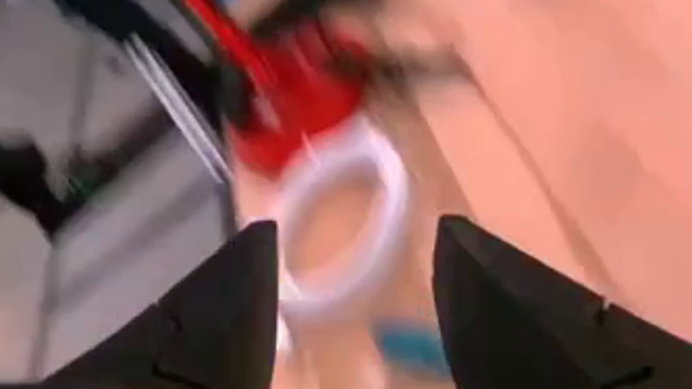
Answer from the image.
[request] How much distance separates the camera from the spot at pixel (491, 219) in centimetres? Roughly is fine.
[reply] That's 42 cm.
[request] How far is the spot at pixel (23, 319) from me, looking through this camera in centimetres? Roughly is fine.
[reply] It's roughly 246 cm from the lens.
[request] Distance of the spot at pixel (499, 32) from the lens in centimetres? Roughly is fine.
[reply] Estimated at 49 cm.
